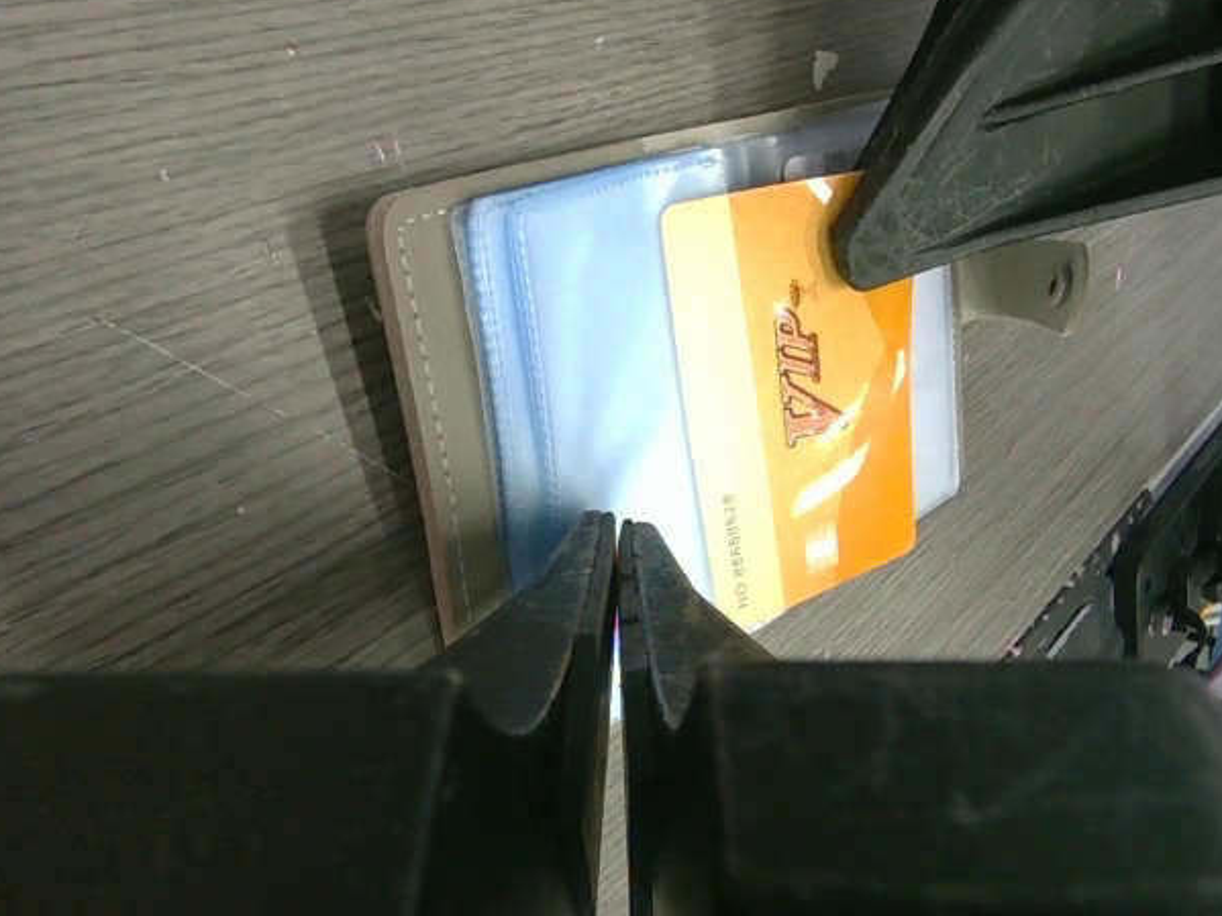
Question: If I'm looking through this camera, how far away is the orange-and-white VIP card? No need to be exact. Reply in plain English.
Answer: Looking through the camera, the orange-and-white VIP card is about 170mm away.

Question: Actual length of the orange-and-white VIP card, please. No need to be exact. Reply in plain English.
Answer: Taking its longest dimension, the orange-and-white VIP card measures about 84mm.

